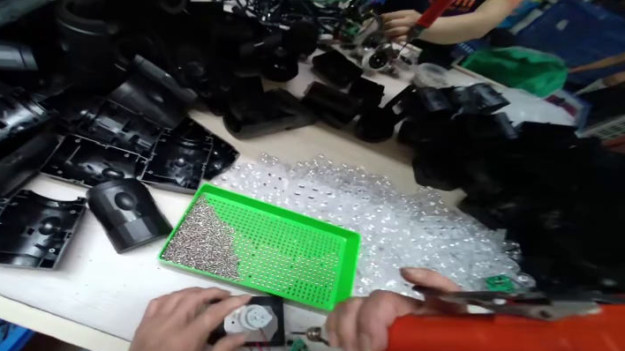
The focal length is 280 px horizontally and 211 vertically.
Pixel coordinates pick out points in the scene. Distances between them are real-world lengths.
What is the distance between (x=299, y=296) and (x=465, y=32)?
0.995 metres

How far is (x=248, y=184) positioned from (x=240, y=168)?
0.038 m

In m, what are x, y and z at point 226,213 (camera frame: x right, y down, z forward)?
(-0.119, 0.070, 0.373)

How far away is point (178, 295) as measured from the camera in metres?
0.228

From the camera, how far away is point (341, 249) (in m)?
0.427

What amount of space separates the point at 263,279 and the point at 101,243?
0.211 meters

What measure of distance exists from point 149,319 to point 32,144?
29.3 centimetres

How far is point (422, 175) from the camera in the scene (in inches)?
26.62

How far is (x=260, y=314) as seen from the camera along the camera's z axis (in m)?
0.267

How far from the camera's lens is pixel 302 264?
1.240 ft

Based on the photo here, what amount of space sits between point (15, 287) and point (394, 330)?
1.164 ft

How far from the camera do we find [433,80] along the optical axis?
3.004ft

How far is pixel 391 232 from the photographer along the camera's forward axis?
0.452 meters

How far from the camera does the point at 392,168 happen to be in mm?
625

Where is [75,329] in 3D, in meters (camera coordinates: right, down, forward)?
(-0.236, 0.207, 0.214)

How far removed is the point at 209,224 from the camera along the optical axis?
1.128 ft

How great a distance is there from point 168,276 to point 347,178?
14.01 inches

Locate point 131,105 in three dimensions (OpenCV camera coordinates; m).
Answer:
(-0.248, -0.131, 0.358)
